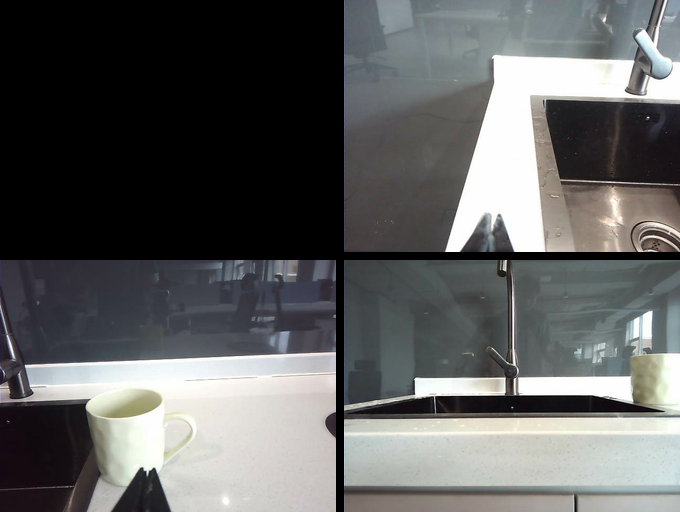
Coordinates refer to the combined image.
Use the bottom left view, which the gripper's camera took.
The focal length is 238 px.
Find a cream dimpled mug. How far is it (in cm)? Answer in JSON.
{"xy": [126, 436], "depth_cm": 25.8}
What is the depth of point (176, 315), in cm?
59.5
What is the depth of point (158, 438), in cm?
27.9
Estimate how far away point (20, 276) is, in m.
0.545
